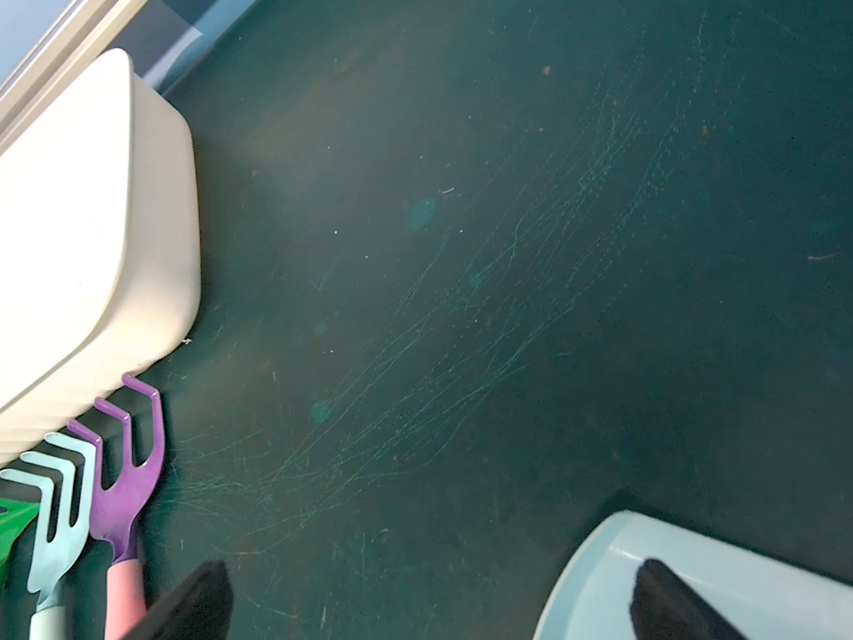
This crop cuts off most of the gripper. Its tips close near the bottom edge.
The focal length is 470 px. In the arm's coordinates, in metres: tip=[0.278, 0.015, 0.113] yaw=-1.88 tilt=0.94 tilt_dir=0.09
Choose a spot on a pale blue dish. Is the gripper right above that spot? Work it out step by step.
Pale blue dish: at (583, 621)
Where the gripper would land: (546, 575)
Error right in the image ≈ 0.013 m
Error up in the image ≈ -0.014 m
Image right, in the arm's axes = (cos(yaw), sin(yaw)) = (cos(-1.88), sin(-1.88)) = (-0.304, -0.953)
Image up, in the arm's axes = (-sin(yaw), cos(yaw)) = (0.953, -0.304)
Move = error right × image right + error up × image up = 0.013 × (-0.304, -0.953) + (-0.014) × (0.953, -0.304) = (-0.017, -0.008) m
New position = tip + move = (0.278, 0.015) + (-0.017, -0.008) = (0.261, 0.007) m
Distance to move = √((-0.017)² + (-0.008)²) = 0.019 m
Lined up (within 0.02 m)? 0.019 < 0.02, so yes
